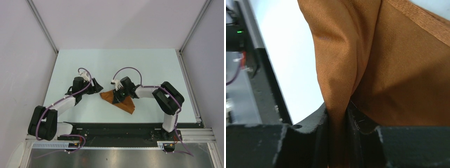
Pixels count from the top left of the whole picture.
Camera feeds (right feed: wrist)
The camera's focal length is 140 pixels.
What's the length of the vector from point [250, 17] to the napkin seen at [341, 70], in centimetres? 32.9 cm
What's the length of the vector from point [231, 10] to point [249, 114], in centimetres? 31.1 cm
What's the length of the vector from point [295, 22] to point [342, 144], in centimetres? 19.1 cm
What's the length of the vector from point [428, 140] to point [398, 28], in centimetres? 11.2 cm
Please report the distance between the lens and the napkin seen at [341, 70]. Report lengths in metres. 0.110 m
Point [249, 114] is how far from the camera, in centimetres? 45.4 cm
